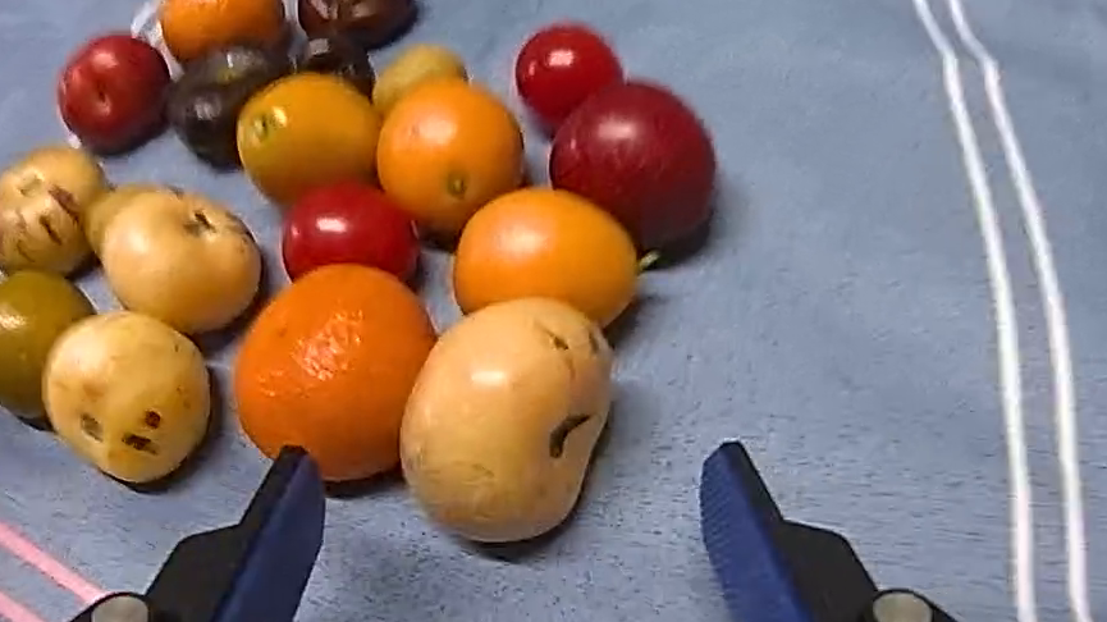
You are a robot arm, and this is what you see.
* **width across the large tan fruit at pixel (507,416):** 35 millimetres.
* **the big orange at pixel (334,365) camera range:** 146 millimetres.
